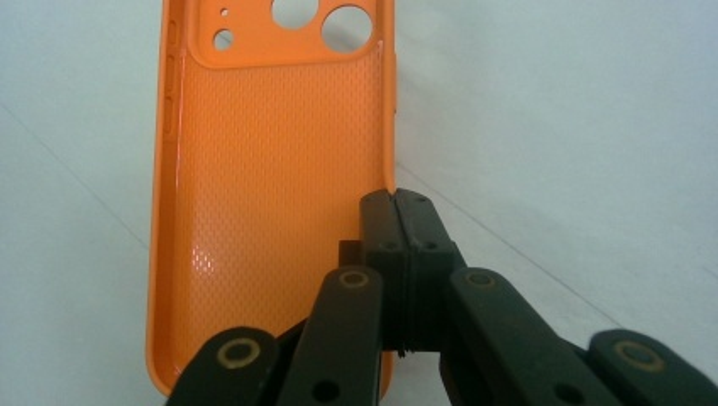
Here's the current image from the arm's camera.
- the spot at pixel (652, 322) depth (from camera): 0.128 m.
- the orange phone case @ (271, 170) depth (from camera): 0.127 m.
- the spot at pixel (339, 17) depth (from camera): 0.169 m.
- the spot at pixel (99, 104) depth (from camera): 0.174 m.
